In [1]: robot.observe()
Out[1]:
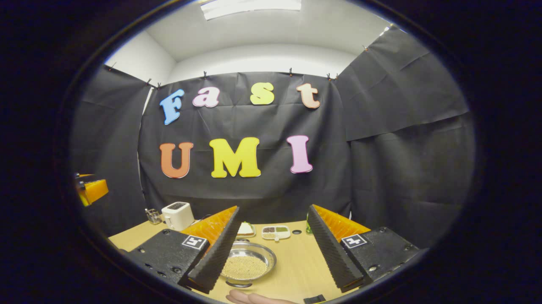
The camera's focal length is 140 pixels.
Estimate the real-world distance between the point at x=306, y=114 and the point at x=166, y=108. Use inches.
46.8
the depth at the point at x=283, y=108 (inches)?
39.9
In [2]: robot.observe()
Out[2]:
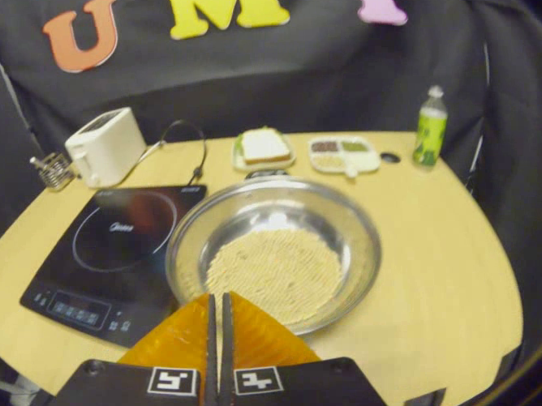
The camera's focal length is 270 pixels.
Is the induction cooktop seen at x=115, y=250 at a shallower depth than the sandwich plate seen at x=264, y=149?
yes
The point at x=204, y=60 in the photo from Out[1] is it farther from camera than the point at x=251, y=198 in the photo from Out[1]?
yes
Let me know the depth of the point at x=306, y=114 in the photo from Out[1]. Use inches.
40.3
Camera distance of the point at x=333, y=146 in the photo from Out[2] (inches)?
24.7
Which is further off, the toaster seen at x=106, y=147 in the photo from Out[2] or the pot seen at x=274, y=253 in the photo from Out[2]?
toaster
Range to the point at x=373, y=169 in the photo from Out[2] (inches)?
21.3
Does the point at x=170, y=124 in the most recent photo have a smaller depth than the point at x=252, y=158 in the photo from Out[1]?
yes
